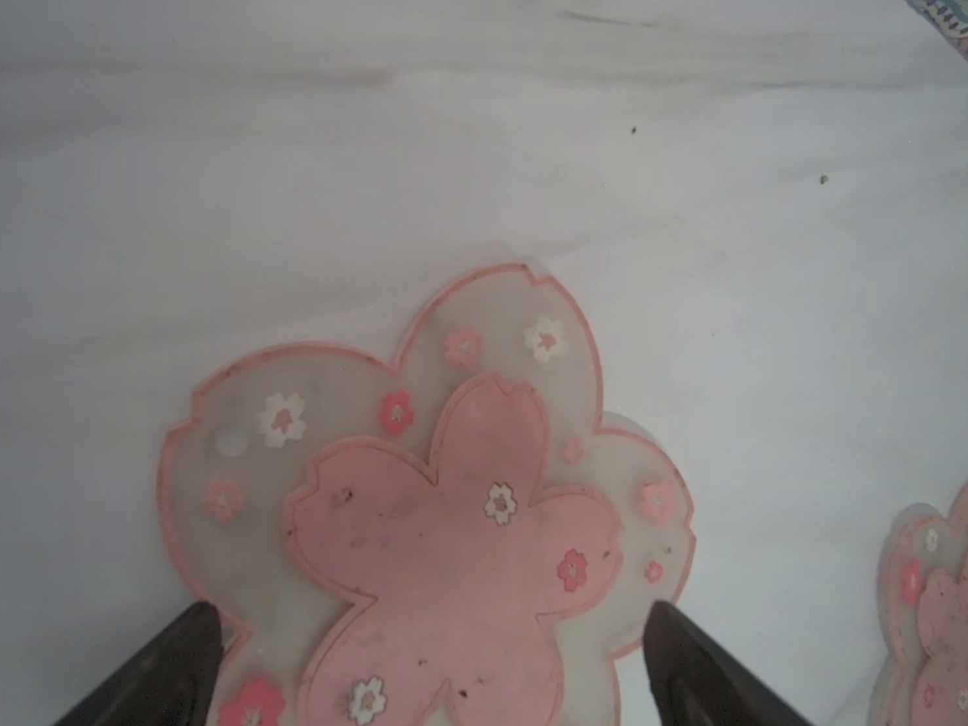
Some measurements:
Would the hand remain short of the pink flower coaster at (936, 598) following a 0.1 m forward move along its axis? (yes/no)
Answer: no
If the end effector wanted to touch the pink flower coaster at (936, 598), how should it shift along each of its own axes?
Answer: right: 234 mm / down: 87 mm / forward: 75 mm
